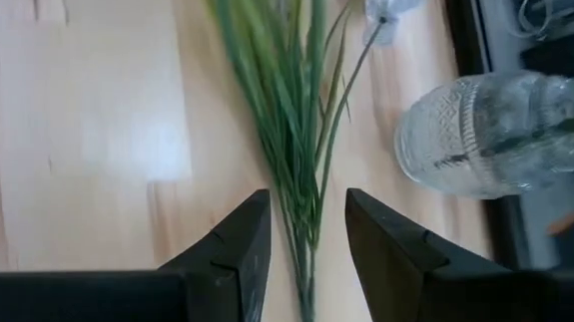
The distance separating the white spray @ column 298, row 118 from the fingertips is 7.3 centimetres.
